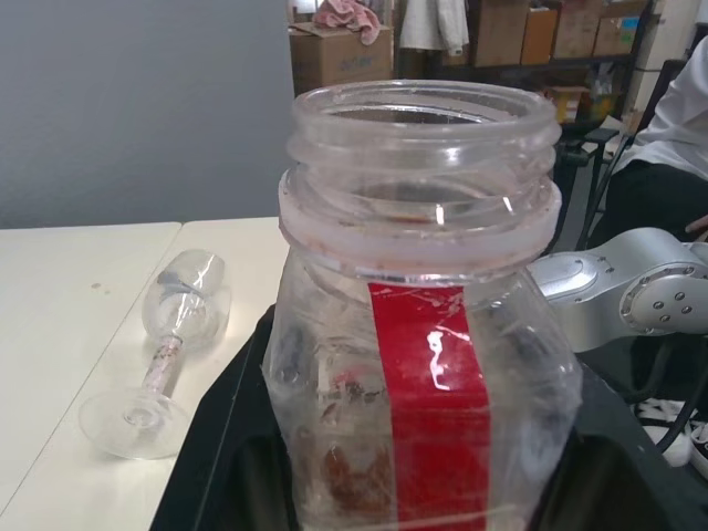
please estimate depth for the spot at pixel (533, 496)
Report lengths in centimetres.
6.6 cm
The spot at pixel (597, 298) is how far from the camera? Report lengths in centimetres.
25.2 cm
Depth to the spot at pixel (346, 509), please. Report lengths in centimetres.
6.4 cm
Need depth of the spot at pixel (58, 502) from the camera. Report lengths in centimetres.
28.3 cm
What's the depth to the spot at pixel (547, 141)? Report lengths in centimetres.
6.5 cm
